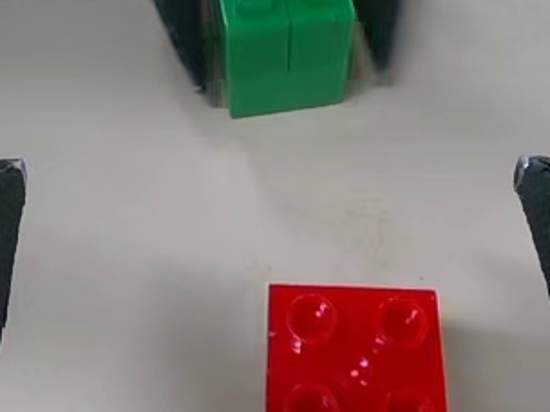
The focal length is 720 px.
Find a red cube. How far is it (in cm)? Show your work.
Position in the image: (357, 378)
Edges: (266, 384), (445, 389)
Apparent size = sqrt((445 - 266)**2 + (389 - 384)**2) = 179 px
Real size ~ 2.9 cm
Distance from the camera = focal length * real size / apparent size = 720 * 2.9 / 179 = 11.7 cm
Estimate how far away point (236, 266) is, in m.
0.167
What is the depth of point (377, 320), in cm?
12.2
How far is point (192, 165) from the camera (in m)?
0.182
